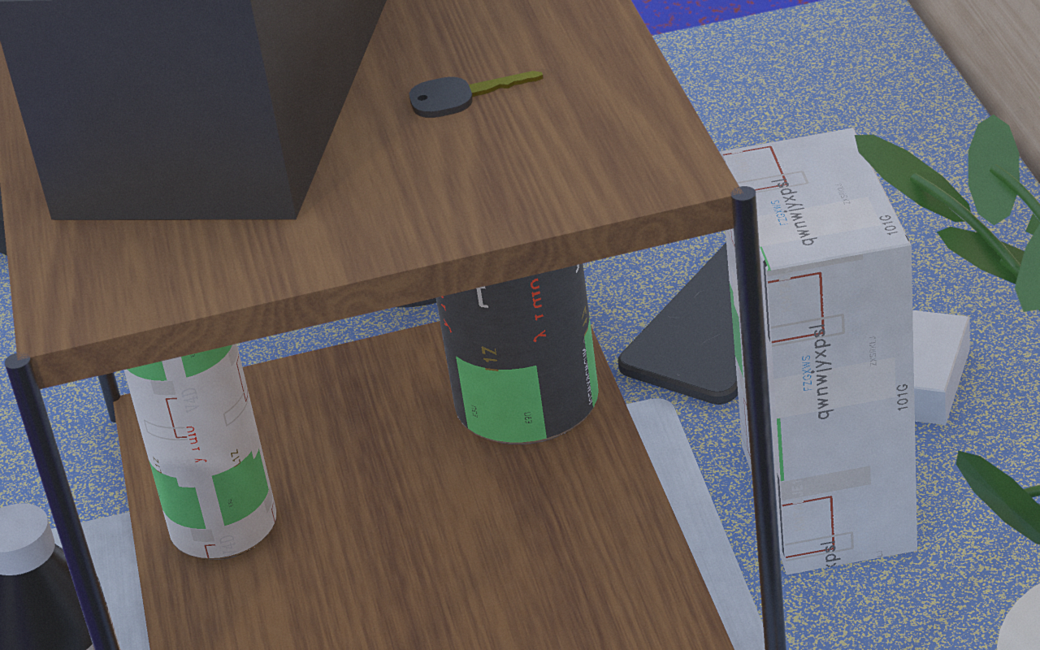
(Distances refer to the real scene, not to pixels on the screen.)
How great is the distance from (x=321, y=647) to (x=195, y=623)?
6.6 cm

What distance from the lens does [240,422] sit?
1.093 m

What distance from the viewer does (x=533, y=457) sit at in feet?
3.823

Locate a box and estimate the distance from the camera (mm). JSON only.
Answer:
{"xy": [832, 350], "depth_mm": 1021}

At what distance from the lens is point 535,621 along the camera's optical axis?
1.072m

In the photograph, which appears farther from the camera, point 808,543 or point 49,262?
point 808,543

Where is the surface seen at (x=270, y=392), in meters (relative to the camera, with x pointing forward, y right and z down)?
(1.232, -0.131, 0.036)

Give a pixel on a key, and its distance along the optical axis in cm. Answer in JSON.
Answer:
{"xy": [458, 93], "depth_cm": 88.6}

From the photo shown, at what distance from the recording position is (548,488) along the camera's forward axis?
1145 millimetres

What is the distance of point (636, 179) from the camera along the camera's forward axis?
83.0 centimetres

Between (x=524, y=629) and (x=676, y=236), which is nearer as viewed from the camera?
(x=676, y=236)

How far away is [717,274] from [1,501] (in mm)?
400

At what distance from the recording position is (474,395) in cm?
116.0

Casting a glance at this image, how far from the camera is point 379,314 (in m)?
1.300

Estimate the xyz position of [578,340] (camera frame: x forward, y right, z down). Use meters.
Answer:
(1.150, 0.029, 0.007)

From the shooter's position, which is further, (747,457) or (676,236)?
(747,457)

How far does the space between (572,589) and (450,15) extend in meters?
0.291

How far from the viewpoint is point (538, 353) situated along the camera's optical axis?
44.75 inches

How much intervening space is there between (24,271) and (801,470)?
390 millimetres
